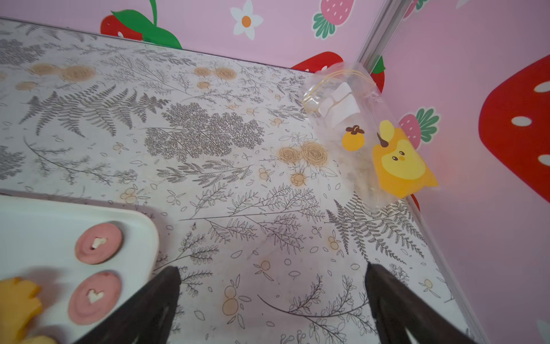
the white tray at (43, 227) ahead of fingertips along the gripper's axis: 62 mm
forward distance from the gripper tips along the approach axis to the ziploc bag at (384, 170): 157 mm
L/R offset from the fingertips to the white tray: 196 mm left
left or right from the gripper to the ziploc bag: right
